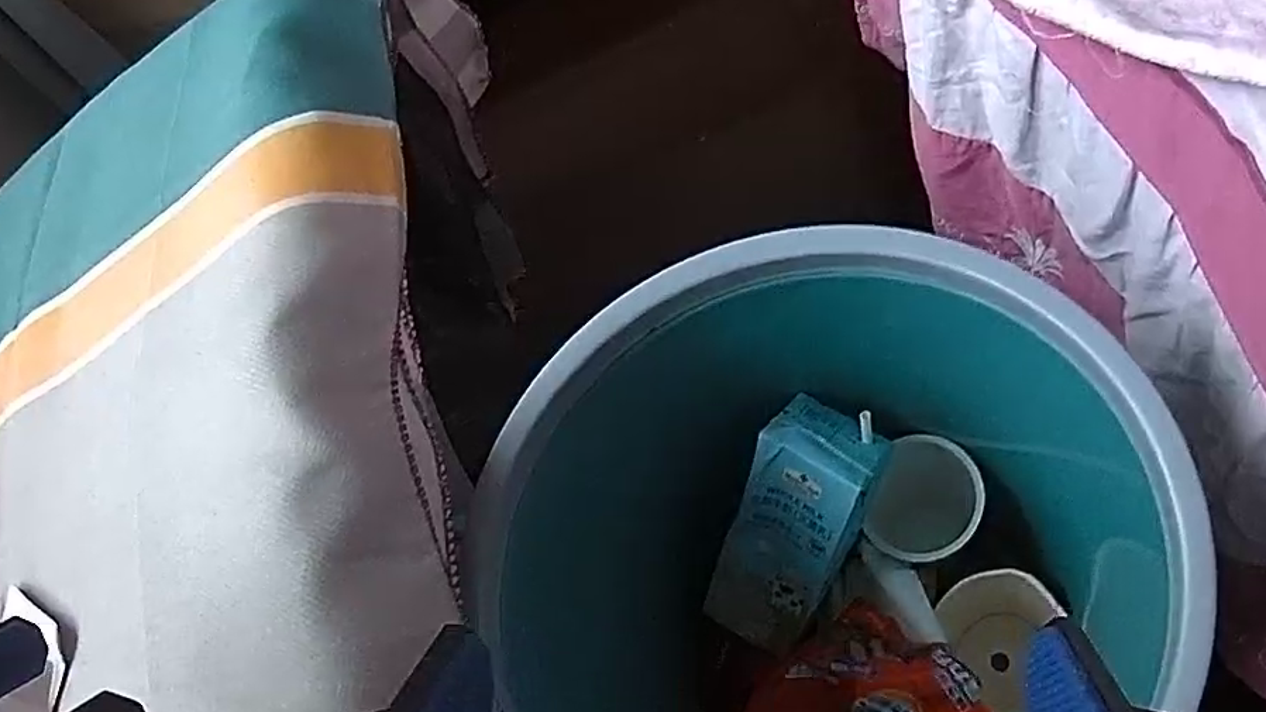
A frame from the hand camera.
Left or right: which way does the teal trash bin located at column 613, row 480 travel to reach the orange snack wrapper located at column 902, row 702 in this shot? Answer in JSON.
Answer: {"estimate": "right"}
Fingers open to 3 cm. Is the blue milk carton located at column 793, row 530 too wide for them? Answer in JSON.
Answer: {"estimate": true}
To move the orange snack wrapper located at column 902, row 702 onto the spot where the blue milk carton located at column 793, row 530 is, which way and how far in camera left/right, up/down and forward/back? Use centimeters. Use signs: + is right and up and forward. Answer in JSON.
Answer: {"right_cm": -4, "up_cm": 7, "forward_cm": 2}
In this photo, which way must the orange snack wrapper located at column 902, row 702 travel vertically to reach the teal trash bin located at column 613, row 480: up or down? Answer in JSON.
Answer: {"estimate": "up"}
